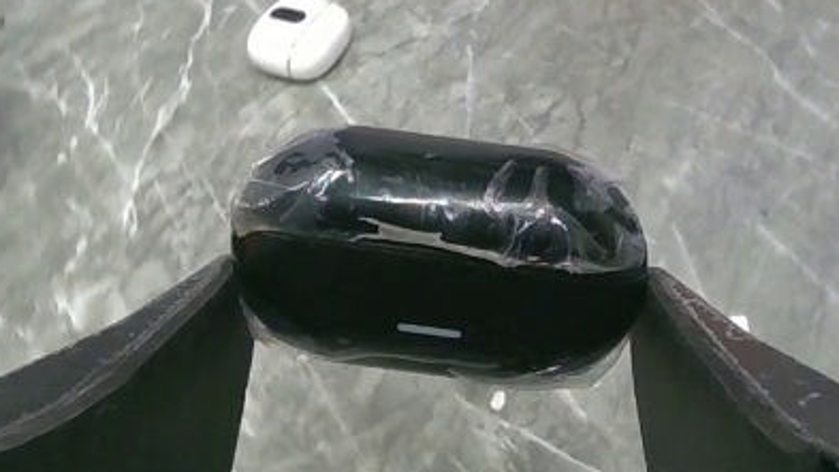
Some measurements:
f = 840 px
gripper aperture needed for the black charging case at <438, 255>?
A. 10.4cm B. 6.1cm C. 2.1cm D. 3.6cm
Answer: D
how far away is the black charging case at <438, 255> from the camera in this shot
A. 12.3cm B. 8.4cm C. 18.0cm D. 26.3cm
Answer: A
